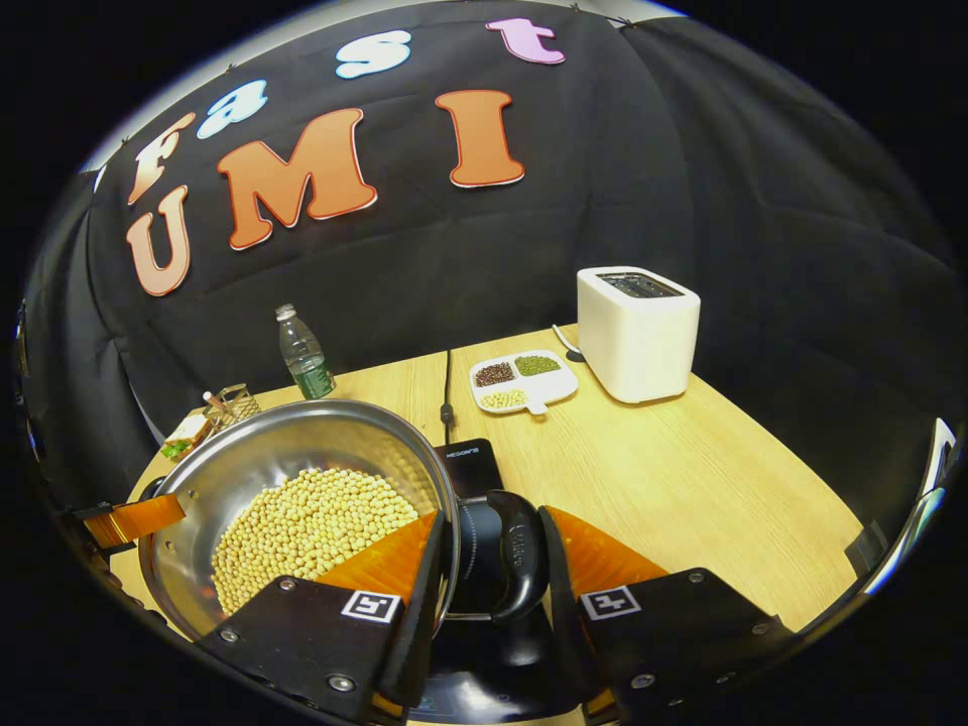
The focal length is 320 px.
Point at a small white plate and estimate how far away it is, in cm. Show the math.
Position in the image: (549, 386)
Endpoints: (473, 395), (573, 374)
Size in pixels = √((573 - 473)² + (395 - 374)²) = 102 px
Physical size ≈ 16.1 cm
Depth = focal length × physical size / size in pixels = 320 × 16.1 / 102 = 50.5 cm
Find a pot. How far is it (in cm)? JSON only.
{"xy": [329, 432], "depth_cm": 23.6}
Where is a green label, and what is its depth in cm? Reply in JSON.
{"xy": [316, 381], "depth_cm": 46.0}
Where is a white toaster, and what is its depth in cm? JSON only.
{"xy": [638, 311], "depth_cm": 33.1}
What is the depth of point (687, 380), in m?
0.385
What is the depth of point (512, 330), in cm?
78.0
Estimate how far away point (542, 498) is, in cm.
30.9
